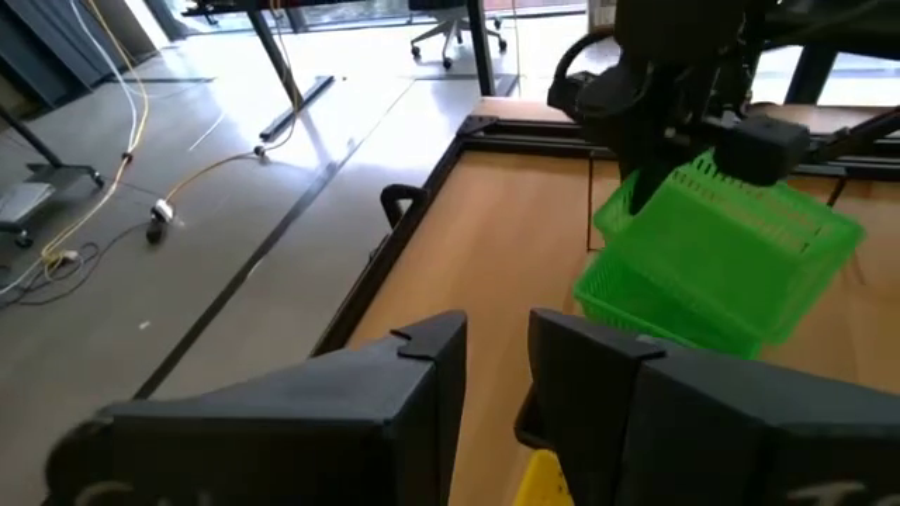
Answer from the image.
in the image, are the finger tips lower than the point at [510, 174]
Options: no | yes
yes
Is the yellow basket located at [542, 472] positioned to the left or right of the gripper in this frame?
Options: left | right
right
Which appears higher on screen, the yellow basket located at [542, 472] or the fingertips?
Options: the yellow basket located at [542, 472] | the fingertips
the fingertips
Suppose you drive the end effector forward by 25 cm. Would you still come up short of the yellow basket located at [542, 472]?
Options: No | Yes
No
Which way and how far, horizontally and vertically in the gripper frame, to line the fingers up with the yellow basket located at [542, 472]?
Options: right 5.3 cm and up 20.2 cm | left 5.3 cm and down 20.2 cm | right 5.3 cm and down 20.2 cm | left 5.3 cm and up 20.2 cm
right 5.3 cm and down 20.2 cm
